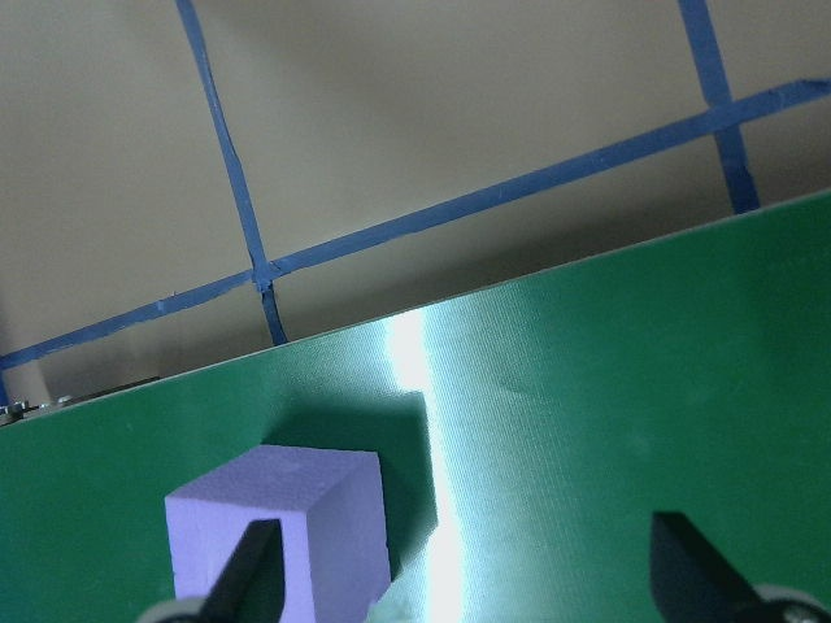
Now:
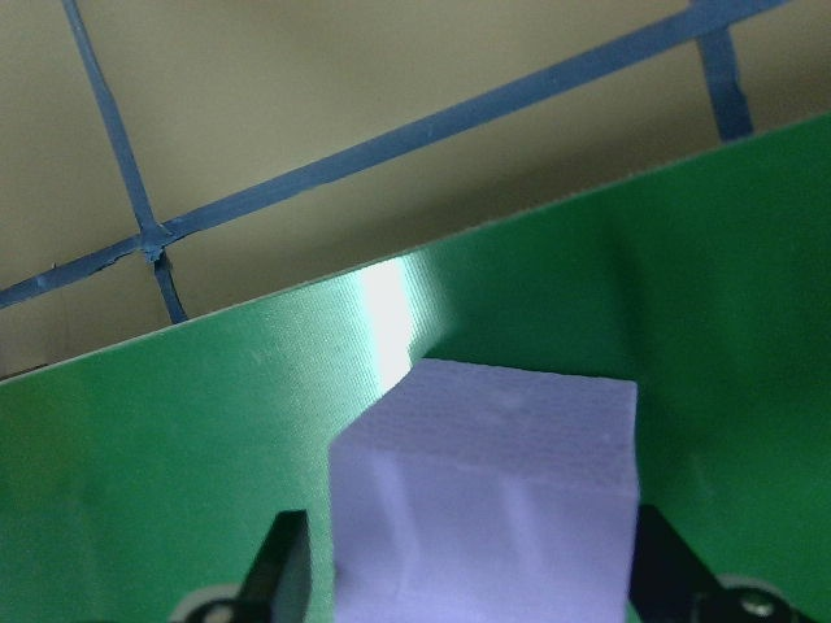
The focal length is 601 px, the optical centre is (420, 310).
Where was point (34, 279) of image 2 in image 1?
[155, 304]
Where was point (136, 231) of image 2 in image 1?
[249, 267]
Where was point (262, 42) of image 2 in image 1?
[367, 121]
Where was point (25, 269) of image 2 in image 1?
[148, 295]
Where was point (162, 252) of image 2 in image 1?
[270, 284]
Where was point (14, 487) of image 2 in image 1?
[153, 470]
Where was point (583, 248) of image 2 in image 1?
[629, 288]
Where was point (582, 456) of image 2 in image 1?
moved
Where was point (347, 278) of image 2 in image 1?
[446, 306]
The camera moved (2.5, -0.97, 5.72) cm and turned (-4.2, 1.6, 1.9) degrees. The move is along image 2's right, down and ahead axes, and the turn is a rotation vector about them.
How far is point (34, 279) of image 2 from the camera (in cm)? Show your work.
Same point in image 1: (155, 304)
Lens distortion: small
Corrected for the turn = (155, 304) rotated by (4.2, -1.6, -1.9) degrees = (133, 269)
Parallax in x = 133 - 34 = 99 px
Pixels from centre = 133 - 420 = -287 px
Depth = (focal length * move right - pixels from centre * move ahead) / parallax = (601 * 2.5 - (-287) * 5.72) / 99 = (1502.5 - (-1641.64)) / 99 = 3144.14 / 99 = 31.8 cm
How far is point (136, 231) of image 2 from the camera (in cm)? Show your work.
Same point in image 1: (249, 267)
Lens distortion: small
Corrected for the turn = (249, 267) rotated by (4.2, -1.6, -1.9) degrees = (227, 228)
Parallax in x = 227 - 136 = 91 px
Pixels from centre = 227 - 420 = -193 px
Depth = (focal length * move right - pixels from centre * move ahead) / parallax = (601 * 2.5 - (-193) * 5.72) / 91 = (1502.5 - (-1103.96)) / 91 = 2606.46 / 91 = 28.6 cm
